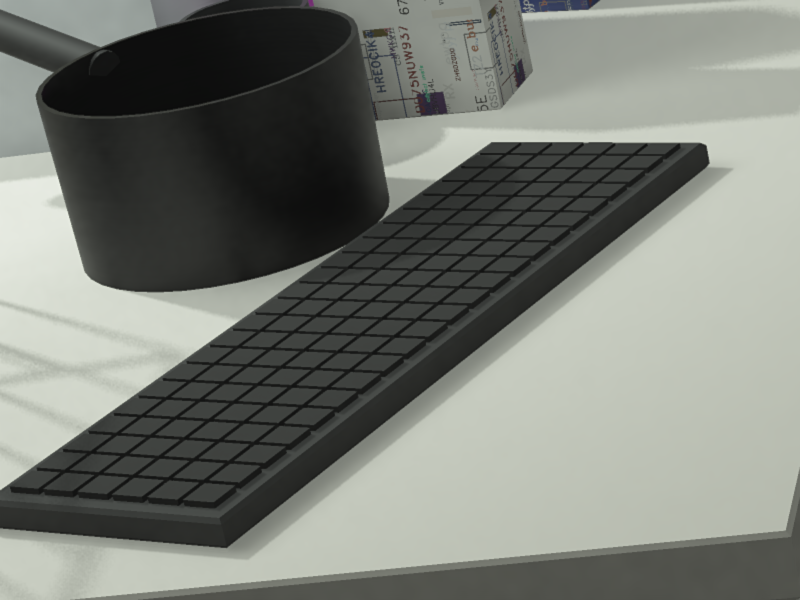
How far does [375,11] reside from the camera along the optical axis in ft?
6.238

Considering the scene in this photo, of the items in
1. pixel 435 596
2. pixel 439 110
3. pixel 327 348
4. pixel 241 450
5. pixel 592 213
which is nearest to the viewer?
pixel 435 596

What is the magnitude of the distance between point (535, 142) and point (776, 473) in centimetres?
44.1

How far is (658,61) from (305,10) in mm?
224

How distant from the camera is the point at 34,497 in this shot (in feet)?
4.826

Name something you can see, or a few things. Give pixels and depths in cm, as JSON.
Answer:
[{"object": "keyboard", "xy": [345, 345], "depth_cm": 155.9}]

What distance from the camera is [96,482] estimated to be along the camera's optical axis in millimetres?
1465

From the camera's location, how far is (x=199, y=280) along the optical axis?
172.1cm

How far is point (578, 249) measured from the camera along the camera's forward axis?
1.634 m

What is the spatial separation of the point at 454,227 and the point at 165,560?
325 mm

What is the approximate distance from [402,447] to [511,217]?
0.231 meters

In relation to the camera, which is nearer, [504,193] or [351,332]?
[351,332]

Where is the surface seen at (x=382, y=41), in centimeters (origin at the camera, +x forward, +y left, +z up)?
(190.7, 1.0, 14.4)

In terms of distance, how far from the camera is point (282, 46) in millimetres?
1837

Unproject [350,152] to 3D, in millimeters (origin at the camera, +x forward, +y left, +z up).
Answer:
(1737, 25, 75)

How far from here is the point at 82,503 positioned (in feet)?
4.770

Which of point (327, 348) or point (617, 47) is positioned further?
point (617, 47)

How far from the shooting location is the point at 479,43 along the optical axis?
188.9 cm
